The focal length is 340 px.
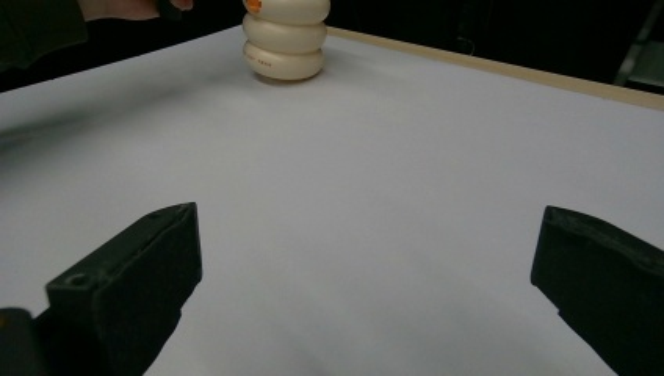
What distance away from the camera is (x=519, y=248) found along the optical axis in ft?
0.706

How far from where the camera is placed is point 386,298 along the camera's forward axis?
0.641ft

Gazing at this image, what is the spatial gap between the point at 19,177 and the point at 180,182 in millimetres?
162

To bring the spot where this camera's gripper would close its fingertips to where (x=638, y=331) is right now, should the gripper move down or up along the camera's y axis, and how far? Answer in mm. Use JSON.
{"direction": "down", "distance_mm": 22}

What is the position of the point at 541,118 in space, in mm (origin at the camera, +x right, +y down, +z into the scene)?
(203, -67, 328)

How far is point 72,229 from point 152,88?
0.255 metres

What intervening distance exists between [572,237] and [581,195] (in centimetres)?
21.0

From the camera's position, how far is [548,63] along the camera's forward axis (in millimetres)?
1440

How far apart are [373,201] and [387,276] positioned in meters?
0.067

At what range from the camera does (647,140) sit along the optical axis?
0.288m

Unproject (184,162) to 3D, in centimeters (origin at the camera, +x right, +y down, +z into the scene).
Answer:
(-13.6, -2.3, 31.3)

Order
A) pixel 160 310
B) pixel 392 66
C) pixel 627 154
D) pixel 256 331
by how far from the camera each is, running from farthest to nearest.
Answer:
pixel 392 66, pixel 627 154, pixel 256 331, pixel 160 310

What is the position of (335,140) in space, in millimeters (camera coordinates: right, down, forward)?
(4, -45, 324)

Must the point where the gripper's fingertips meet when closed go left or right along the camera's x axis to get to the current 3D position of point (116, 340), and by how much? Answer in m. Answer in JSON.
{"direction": "left", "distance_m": 0.046}

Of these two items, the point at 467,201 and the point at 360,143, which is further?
the point at 360,143

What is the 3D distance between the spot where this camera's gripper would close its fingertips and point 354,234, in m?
0.124

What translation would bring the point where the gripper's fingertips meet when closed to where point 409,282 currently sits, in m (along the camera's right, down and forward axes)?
(0.038, 0.050, 0.090)

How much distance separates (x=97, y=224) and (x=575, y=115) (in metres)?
0.431

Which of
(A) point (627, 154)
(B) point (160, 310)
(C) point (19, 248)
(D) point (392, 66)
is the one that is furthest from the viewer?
(D) point (392, 66)

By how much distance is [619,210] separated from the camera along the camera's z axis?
232mm

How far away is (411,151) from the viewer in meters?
0.304

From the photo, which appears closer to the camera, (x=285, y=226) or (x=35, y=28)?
(x=285, y=226)

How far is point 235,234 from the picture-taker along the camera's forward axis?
0.240 metres

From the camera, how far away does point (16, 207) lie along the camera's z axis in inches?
11.04

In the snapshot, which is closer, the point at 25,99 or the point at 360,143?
the point at 360,143

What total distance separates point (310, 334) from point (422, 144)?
0.197 metres

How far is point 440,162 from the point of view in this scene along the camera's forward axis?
0.289 metres
